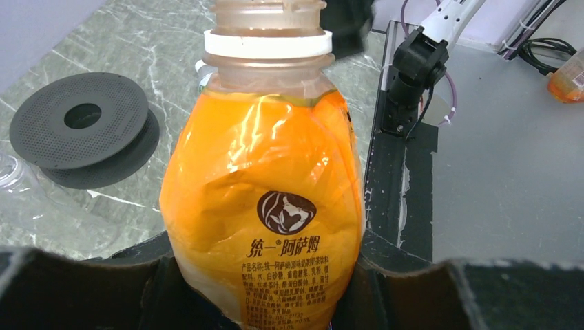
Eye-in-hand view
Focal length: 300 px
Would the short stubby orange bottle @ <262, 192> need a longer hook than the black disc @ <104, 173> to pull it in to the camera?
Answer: no
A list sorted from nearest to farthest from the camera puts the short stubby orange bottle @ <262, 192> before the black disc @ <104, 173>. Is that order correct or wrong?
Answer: correct
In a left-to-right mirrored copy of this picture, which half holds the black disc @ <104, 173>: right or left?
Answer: right
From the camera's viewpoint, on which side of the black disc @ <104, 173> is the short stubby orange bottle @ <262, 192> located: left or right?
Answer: right
